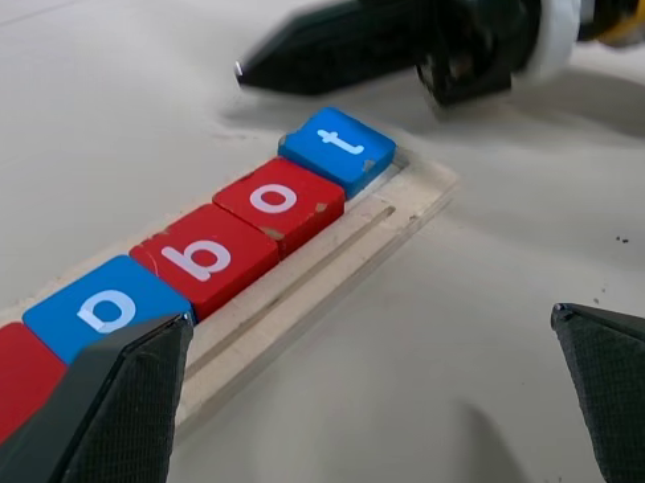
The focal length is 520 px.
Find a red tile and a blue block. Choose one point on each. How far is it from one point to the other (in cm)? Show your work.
Red tile: at (209, 254), depth ≈ 14.4 cm
Blue block: at (118, 297), depth ≈ 13.3 cm
Gap across the image ≈ 2.4 cm
Depth gap = 14.4 - 13.3 = 1.1 cm
Distance = √(gap across the image² + depth gap²) = √(2.4² + 1.1²) = 2.6 cm
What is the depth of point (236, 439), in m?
0.117
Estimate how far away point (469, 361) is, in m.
0.132
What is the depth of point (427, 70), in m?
0.195
